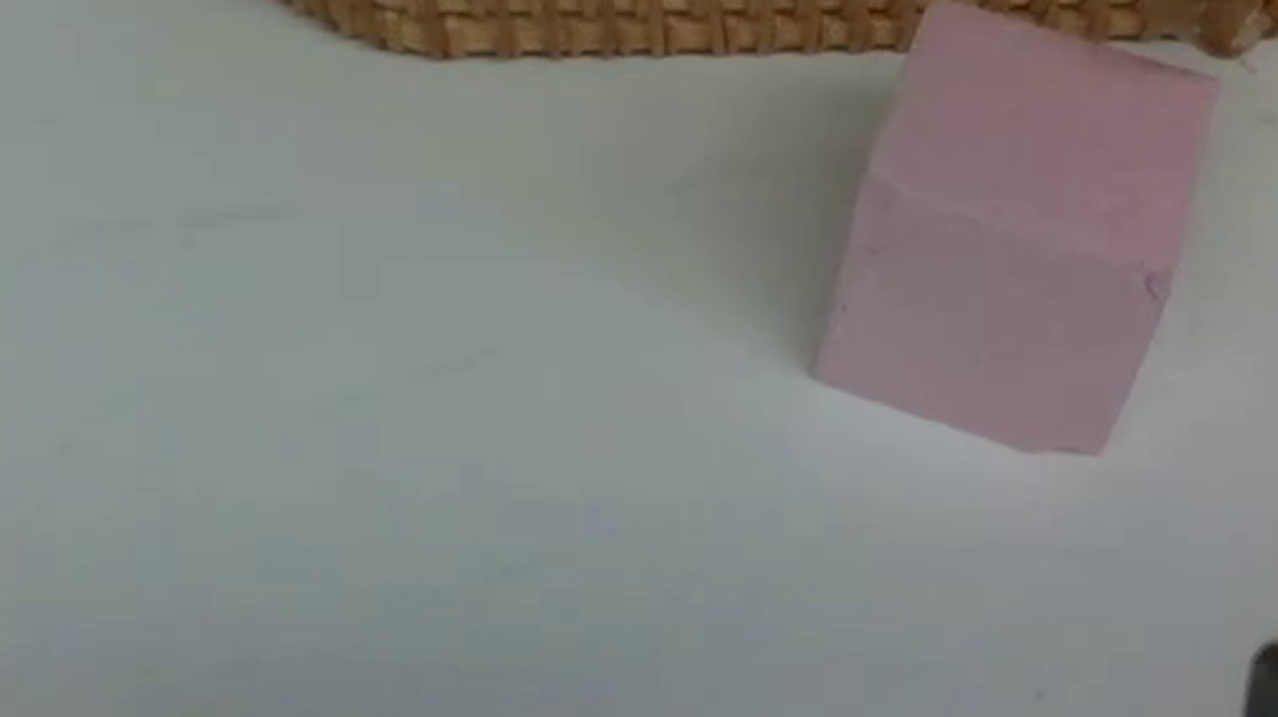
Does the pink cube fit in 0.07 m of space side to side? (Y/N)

Y

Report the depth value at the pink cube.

0.252 m

